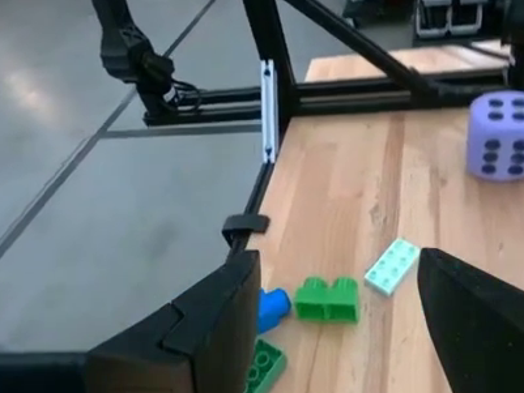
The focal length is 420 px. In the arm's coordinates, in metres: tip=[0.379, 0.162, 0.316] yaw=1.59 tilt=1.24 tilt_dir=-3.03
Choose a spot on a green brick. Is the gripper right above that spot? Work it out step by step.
Green brick: pixel (271, 359)
Spot straight below the gripper: below the picture
Offset right in the picture ≈ -0.109 m
Offset up in the picture ≈ 0.129 m
Picture right, in the arm's axes = (cos(yaw), sin(yaw)) = (cos(1.59), sin(1.59)) = (-0.019, 1.000)
Picture up, in the arm's axes = (-sin(yaw), cos(yaw)) = (-1.000, -0.019)
Move = offset right · picture right + offset up · picture up = -0.109 · (-0.019, 1.000) + 0.129 · (-1.000, -0.019) = (-0.127, -0.111) m
Goal = tip + move = (0.379, 0.162) + (-0.127, -0.111) = (0.252, 0.051) m
Length of the move = √((-0.127)² + (-0.111)²) = 0.169 m
Lined up (within 0.02 m)? 0.169 ≥ 0.02, so no
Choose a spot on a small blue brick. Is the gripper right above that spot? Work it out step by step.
Small blue brick: pixel (273, 308)
Spot straight below the gripper: below the picture
Offset right in the picture ≈ -0.106 m
Offset up in the picture ≈ 0.179 m
Picture right, in the arm's axes = (cos(yaw), sin(yaw)) = (cos(1.59), sin(1.59)) = (-0.019, 1.000)
Picture up, in the arm's axes = (-sin(yaw), cos(yaw)) = (-1.000, -0.019)
Move = offset right · picture right + offset up · picture up = -0.106 · (-0.019, 1.000) + 0.179 · (-1.000, -0.019) = (-0.177, -0.109) m
Goal = tip + move = (0.379, 0.162) + (-0.177, -0.109) = (0.202, 0.053) m
Length of the move = √((-0.177)² + (-0.109)²) = 0.208 m
Lined up (within 0.02 m)? 0.208 ≥ 0.02, so no
